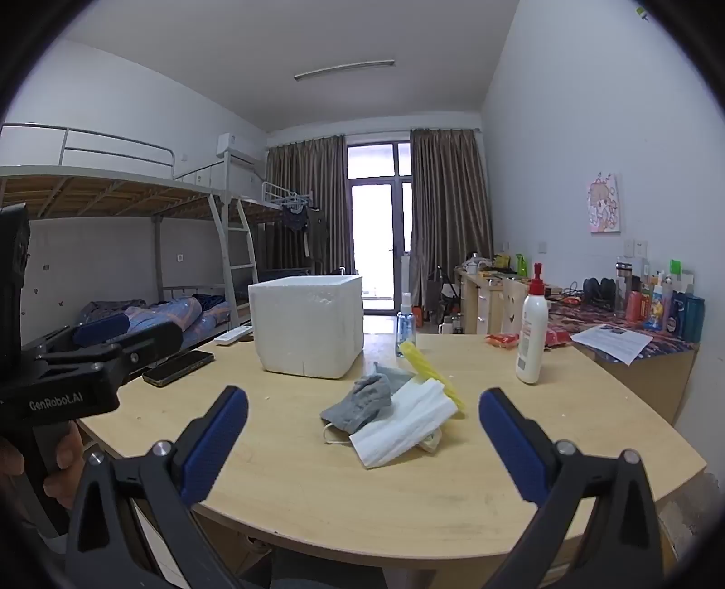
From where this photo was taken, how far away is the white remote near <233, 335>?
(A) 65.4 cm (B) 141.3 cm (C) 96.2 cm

A

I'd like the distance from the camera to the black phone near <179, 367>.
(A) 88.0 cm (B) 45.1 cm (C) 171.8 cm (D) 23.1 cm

B

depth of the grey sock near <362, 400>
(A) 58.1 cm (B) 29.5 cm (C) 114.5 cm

B

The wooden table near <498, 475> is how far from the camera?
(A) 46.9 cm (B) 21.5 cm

B

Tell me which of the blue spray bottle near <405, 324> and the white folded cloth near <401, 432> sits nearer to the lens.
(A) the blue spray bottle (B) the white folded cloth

B

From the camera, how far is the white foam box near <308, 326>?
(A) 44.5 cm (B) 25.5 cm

A

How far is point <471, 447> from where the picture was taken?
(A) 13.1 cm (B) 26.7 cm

B

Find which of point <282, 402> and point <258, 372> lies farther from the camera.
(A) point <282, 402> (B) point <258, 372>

B

